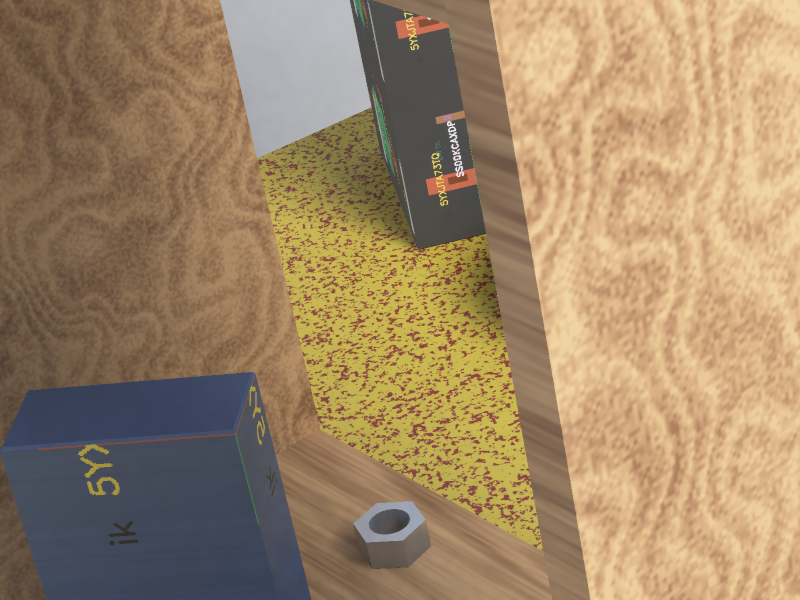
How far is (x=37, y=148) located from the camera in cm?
64.5

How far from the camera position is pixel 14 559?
26.90 inches

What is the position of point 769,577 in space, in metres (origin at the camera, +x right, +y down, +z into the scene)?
(0.061, 0.046, 0.375)

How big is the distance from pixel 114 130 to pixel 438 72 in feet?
0.631

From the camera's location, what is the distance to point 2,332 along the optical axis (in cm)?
65.6

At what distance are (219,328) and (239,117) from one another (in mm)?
67

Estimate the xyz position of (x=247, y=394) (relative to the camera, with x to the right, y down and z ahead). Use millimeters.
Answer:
(-41, 25, 615)

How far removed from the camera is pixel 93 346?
2.227 ft

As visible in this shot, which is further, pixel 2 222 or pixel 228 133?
pixel 228 133

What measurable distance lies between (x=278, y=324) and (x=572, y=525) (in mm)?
388

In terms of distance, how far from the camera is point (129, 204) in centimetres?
67.2

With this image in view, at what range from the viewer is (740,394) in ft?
1.166

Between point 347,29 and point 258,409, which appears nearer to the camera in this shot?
point 258,409

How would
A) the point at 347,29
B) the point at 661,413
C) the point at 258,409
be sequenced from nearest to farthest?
the point at 661,413 → the point at 258,409 → the point at 347,29

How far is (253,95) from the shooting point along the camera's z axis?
47.18 inches

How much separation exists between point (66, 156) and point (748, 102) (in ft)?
1.146

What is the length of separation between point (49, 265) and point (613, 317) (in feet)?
1.165

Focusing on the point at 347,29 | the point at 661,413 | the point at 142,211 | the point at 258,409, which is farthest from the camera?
the point at 347,29

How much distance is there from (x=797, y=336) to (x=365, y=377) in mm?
434

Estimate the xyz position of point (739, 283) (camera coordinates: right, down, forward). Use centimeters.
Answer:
(5.2, -0.3, 34.7)

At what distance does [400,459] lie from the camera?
2.431ft

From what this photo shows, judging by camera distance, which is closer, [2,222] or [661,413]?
[661,413]

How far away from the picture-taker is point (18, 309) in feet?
2.157
